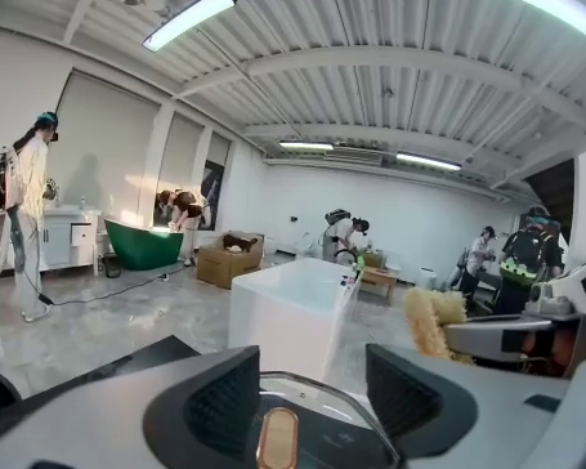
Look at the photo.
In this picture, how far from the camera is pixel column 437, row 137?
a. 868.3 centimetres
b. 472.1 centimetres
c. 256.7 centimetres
c
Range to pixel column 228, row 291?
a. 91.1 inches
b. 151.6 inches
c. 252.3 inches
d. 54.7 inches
a
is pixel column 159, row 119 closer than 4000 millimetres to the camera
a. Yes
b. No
a
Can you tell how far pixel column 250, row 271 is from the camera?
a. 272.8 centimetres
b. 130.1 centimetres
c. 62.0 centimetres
a
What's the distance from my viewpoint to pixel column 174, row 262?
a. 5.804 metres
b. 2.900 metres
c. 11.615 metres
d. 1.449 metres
b
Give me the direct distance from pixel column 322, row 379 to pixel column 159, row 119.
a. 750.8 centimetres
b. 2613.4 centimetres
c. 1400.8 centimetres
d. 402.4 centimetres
d
